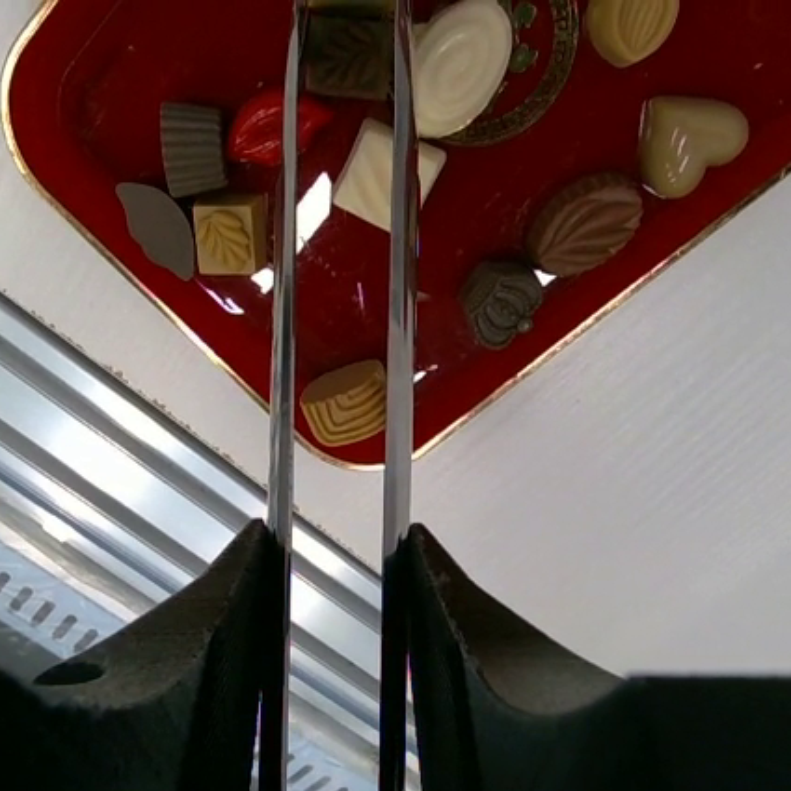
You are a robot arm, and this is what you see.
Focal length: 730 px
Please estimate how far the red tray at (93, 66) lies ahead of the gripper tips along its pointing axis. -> Around 14 centimetres.
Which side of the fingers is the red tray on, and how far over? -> Left: 7 centimetres.
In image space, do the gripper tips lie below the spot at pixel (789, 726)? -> No.
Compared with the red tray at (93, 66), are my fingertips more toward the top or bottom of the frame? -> Bottom.
